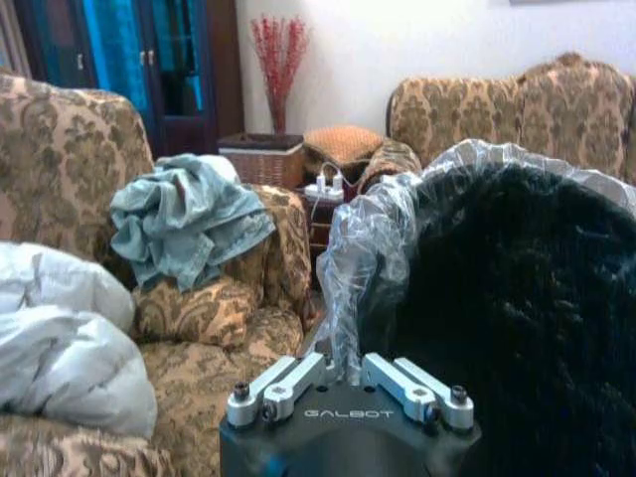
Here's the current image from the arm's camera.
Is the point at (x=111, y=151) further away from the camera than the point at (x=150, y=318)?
Yes.
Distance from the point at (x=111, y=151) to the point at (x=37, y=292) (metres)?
0.610
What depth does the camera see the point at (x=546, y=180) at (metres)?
0.224
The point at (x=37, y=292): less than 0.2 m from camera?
No.
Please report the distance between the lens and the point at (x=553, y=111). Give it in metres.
1.832
